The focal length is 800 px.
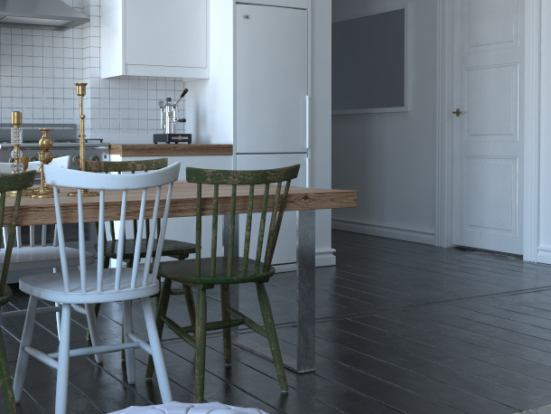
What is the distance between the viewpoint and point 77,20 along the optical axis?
4896mm

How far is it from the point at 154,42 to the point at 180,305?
1851 millimetres

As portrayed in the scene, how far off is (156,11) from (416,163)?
2889 mm

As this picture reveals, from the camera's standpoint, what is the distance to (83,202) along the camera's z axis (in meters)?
2.51

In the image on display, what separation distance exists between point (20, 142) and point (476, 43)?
14.9ft

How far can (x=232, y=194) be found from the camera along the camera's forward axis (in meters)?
2.70

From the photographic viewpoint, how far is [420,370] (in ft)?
10.6

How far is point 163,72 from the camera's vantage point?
525 cm

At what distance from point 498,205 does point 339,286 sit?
1.99 m

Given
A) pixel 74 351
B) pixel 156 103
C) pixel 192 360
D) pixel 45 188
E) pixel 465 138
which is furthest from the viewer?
pixel 465 138

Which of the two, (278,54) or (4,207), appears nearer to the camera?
(4,207)

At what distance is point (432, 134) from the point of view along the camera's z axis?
6859 mm

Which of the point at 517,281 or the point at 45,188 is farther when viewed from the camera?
the point at 517,281

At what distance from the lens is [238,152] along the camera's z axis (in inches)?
206

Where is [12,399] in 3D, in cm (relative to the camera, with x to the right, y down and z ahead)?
(-79, 58, 239)

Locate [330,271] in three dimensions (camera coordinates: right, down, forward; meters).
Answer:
(0.37, 0.44, 5.54)

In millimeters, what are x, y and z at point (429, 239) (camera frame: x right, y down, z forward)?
(1313, 269, 6927)

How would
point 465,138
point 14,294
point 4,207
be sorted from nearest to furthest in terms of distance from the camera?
point 4,207, point 14,294, point 465,138

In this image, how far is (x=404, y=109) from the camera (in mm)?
7091

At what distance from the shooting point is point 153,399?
2836 mm

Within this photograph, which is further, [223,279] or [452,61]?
[452,61]

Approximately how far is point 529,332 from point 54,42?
3.54 m

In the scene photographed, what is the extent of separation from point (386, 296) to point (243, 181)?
2.23m
